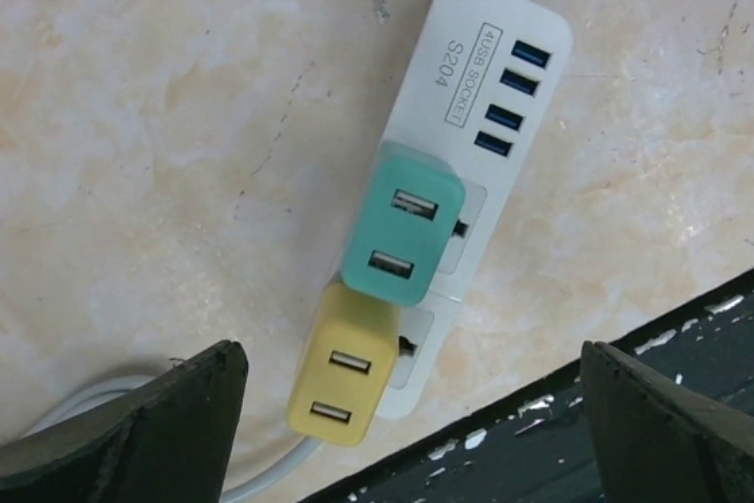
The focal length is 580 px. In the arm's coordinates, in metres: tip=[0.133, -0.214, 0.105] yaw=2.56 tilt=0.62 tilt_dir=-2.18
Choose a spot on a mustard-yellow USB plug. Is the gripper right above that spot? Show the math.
Mustard-yellow USB plug: at (352, 344)
Spot straight below the gripper: (409, 320)
Error right in the picture ~ -0.017 m
Error up in the picture ~ -0.004 m
Picture right, in the arm's axes = (cos(yaw), sin(yaw)) = (cos(2.56), sin(2.56)) = (-0.836, 0.549)
Picture up, in the arm's axes = (-sin(yaw), cos(yaw)) = (-0.549, -0.836)
Move = error right * picture right + error up * picture up = -0.017 * (-0.836, 0.549) + (-0.004) * (-0.549, -0.836) = (0.016, -0.006) m
Target = tip + move = (0.133, -0.214) + (0.016, -0.006) = (0.149, -0.220) m
Distance to move = sqrt(0.016**2 + (-0.006)**2) = 0.017 m
Lined up (within 0.02 m)? 0.017 < 0.02, so yes
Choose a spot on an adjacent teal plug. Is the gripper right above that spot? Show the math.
Adjacent teal plug: at (416, 196)
Spot straight below the gripper: (409, 320)
Error right in the picture ~ 0.002 m
Error up in the picture ~ 0.039 m
Picture right, in the arm's axes = (cos(yaw), sin(yaw)) = (cos(2.56), sin(2.56)) = (-0.836, 0.549)
Picture up, in the arm's axes = (-sin(yaw), cos(yaw)) = (-0.549, -0.836)
Move = error right * picture right + error up * picture up = 0.002 * (-0.836, 0.549) + 0.039 * (-0.549, -0.836) = (-0.023, -0.032) m
Target = tip + move = (0.133, -0.214) + (-0.023, -0.032) = (0.110, -0.246) m
Distance to move = sqrt((-0.023)**2 + (-0.032)**2) = 0.039 m
Lined up (within 0.02 m)? 0.039 >= 0.02, so no
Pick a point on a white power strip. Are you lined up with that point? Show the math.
White power strip: at (487, 23)
Spot straight below the gripper: (409, 320)
Error right in the picture ~ 0.026 m
Error up in the picture ~ 0.090 m
Picture right, in the arm's axes = (cos(yaw), sin(yaw)) = (cos(2.56), sin(2.56)) = (-0.836, 0.549)
Picture up, in the arm's axes = (-sin(yaw), cos(yaw)) = (-0.549, -0.836)
Move = error right * picture right + error up * picture up = 0.026 * (-0.836, 0.549) + 0.090 * (-0.549, -0.836) = (-0.071, -0.061) m
Target = tip + move = (0.133, -0.214) + (-0.071, -0.061) = (0.062, -0.275) m
Distance to move = sqrt((-0.071)**2 + (-0.061)**2) = 0.094 m
Lined up (within 0.02 m)? 0.094 >= 0.02, so no
